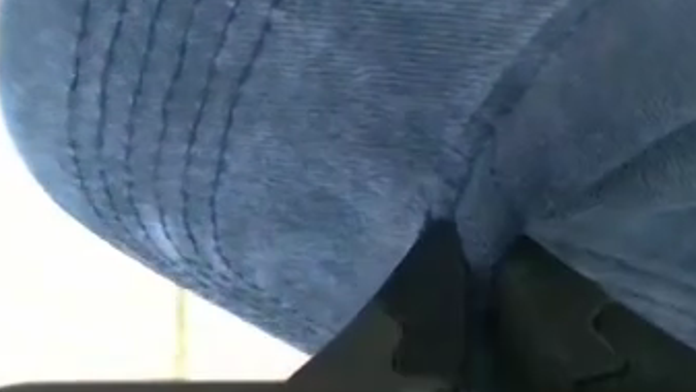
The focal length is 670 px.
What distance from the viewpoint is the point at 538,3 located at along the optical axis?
0.308 feet

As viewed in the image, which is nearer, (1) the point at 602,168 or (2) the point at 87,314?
(1) the point at 602,168

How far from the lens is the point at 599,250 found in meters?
0.104

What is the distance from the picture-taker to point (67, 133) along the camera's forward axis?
12.2cm

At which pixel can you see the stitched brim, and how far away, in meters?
(203, 71), 0.112 meters

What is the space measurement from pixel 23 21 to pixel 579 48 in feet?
0.296

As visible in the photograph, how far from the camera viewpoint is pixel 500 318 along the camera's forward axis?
0.087 meters

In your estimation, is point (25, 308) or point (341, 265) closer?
point (341, 265)

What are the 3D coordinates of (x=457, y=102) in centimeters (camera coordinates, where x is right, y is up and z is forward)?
(1.7, 1.4, 10.1)

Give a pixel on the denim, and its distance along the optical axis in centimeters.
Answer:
(469, 182), 10.2 centimeters

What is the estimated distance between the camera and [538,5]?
94 millimetres

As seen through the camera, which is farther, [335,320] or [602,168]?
[335,320]

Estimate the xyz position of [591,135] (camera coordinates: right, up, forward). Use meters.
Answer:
(0.036, 0.009, 0.095)

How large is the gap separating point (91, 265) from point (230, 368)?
0.046m

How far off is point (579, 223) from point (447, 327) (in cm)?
3.9

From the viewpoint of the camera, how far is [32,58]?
0.383 feet

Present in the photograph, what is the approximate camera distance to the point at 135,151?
0.121 m

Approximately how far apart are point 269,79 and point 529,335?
6.0 centimetres

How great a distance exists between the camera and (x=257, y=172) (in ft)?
0.382
